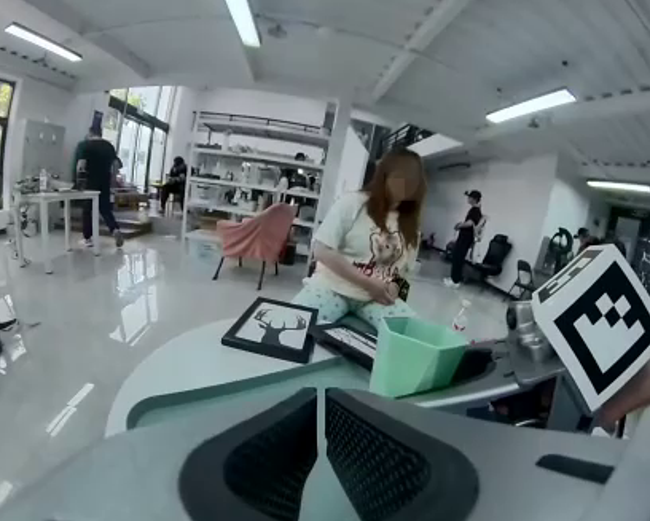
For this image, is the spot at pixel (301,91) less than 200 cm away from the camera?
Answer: No
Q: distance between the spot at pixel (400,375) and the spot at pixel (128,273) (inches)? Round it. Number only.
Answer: 107
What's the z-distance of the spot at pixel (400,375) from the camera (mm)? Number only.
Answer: 157
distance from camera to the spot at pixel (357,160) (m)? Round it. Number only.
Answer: 5.35
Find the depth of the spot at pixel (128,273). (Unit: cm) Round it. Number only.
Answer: 199
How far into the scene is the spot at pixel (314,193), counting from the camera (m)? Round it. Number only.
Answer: 3.44
